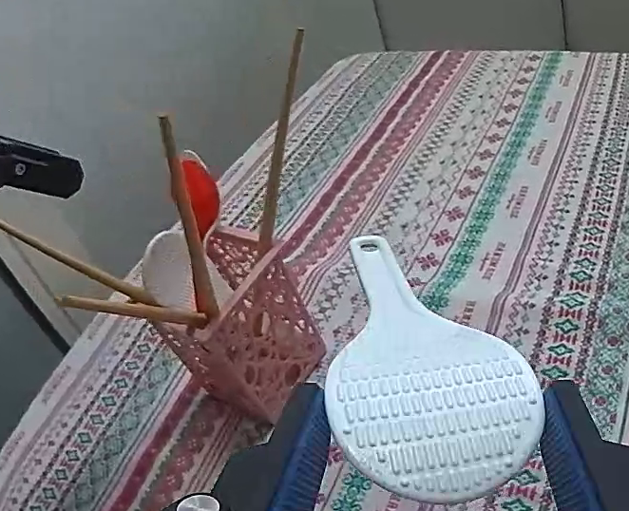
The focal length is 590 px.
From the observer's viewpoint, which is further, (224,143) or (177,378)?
(224,143)

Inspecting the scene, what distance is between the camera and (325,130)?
64.2 centimetres

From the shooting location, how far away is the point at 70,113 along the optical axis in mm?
667

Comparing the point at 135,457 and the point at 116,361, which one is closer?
the point at 135,457

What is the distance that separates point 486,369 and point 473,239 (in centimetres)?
33.7

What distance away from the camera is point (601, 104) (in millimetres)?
520

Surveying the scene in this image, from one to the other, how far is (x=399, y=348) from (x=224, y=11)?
0.828m

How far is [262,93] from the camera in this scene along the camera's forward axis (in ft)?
3.112

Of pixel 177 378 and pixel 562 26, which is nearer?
pixel 177 378

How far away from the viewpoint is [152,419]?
1.350ft

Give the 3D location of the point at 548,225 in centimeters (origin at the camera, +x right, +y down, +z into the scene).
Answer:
(18.0, -2.3, 42.7)

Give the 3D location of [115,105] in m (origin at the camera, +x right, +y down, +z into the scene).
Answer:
(-0.267, -0.190, 0.720)

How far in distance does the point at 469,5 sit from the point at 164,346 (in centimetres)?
92.2

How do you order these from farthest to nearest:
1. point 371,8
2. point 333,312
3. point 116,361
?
point 371,8
point 116,361
point 333,312

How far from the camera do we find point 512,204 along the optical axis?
1.504ft

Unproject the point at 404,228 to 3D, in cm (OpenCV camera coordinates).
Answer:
(7.4, -2.2, 48.0)

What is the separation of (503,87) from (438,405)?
1.828 ft

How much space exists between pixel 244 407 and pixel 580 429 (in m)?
0.308

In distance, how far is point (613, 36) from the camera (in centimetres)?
93.2

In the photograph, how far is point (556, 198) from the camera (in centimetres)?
44.4

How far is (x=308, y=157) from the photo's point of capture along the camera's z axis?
2.006 feet

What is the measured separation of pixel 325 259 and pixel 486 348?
35.9 centimetres

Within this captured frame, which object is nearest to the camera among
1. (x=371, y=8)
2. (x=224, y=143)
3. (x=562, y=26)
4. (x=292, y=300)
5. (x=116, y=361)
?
(x=292, y=300)
